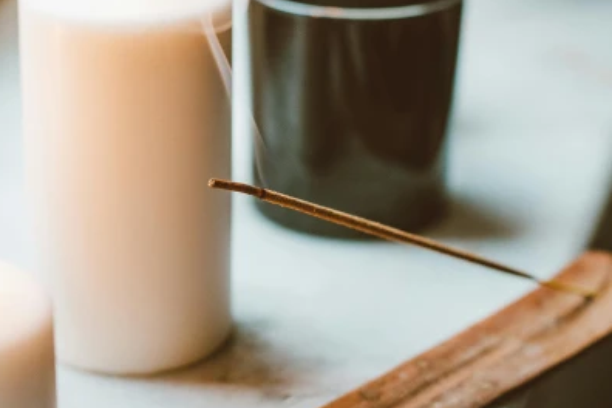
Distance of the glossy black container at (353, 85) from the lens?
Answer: 78.4 centimeters
